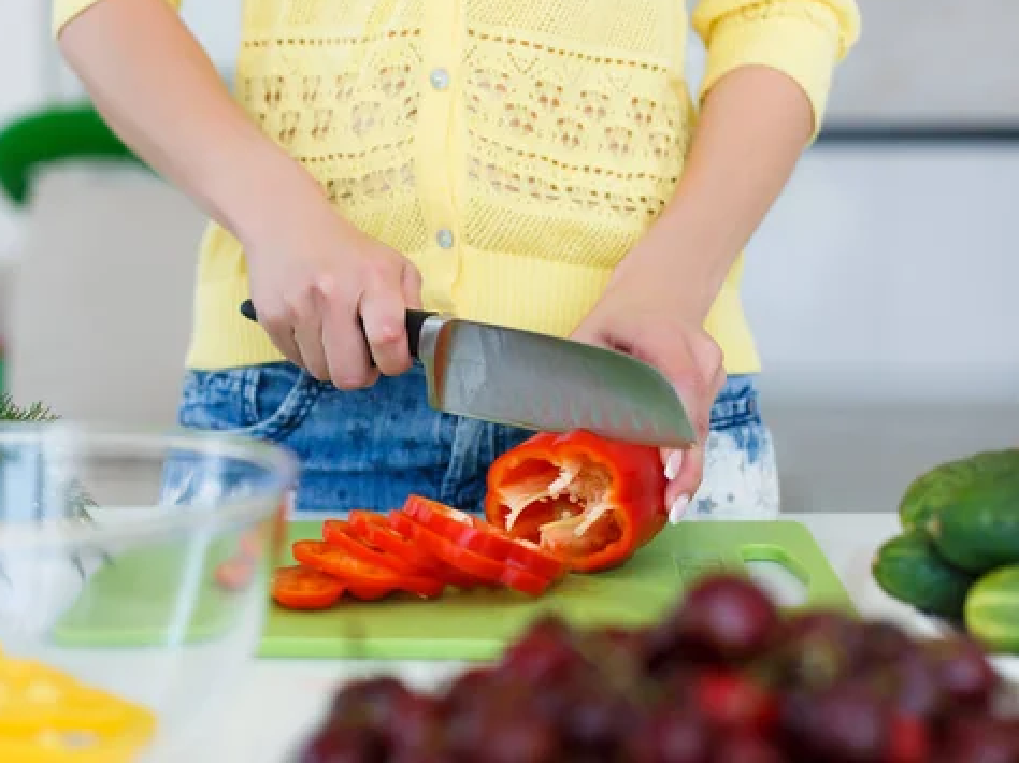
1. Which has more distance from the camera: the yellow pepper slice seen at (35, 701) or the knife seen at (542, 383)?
The knife
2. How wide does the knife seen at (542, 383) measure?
Around 1.8 in
